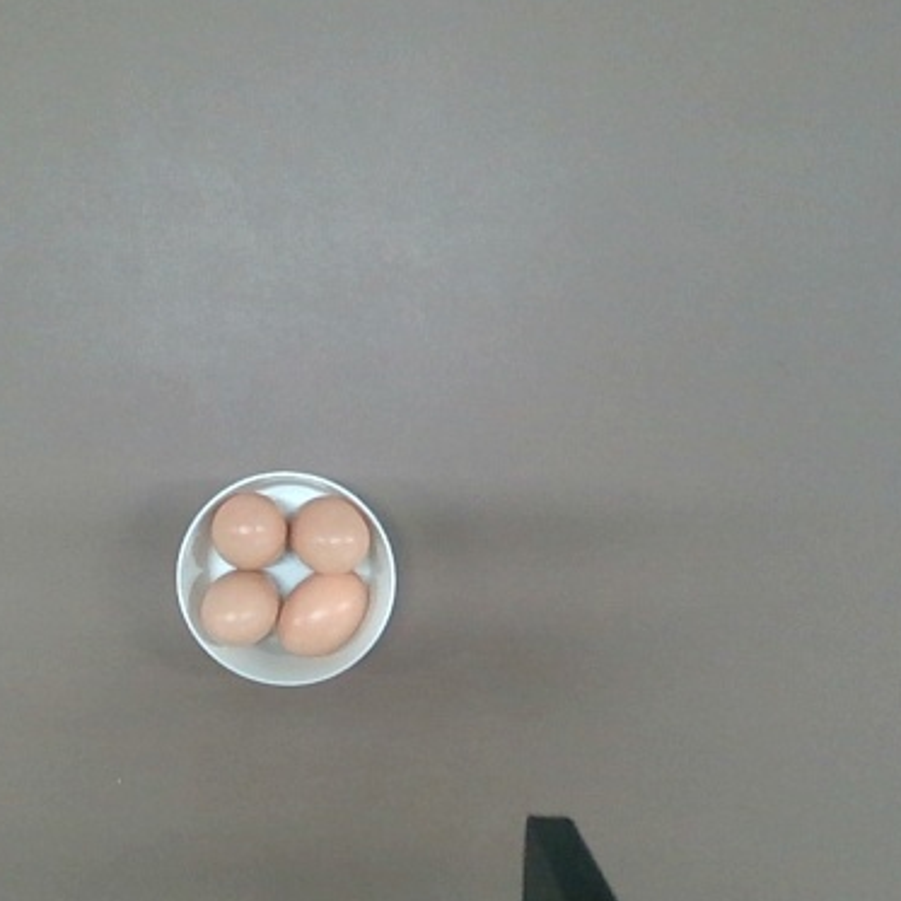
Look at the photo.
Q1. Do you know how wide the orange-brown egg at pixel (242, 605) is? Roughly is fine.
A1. Around 4 centimeters.

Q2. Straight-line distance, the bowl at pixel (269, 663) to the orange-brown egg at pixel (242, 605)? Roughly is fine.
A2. Around 4 centimeters.

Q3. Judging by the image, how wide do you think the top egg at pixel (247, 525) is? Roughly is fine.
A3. Around 4 centimeters.

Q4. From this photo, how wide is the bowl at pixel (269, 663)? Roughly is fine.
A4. Around 12 centimeters.

